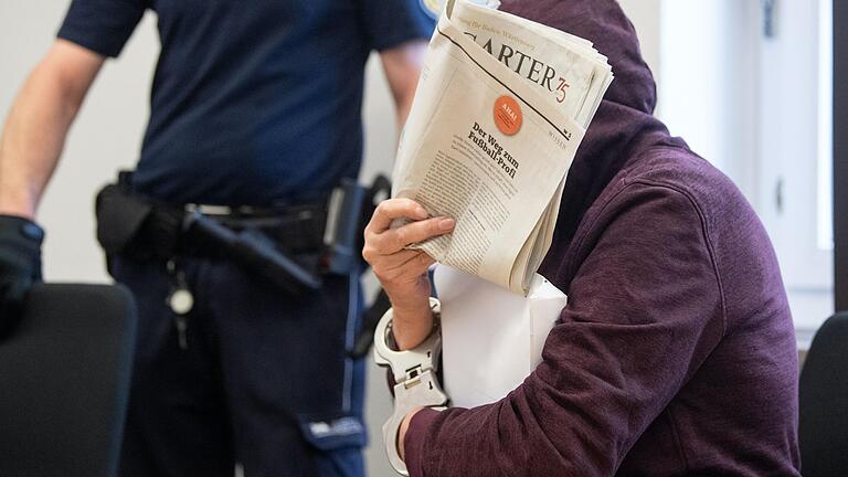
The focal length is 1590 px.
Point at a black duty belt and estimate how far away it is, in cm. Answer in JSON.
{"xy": [215, 235], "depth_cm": 260.8}
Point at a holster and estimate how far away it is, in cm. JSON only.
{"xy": [135, 223], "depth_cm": 263.3}
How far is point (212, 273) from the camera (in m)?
2.63
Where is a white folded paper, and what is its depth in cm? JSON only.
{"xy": [491, 334], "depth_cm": 194.4}
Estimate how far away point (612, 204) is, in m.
1.88
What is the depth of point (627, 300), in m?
1.84
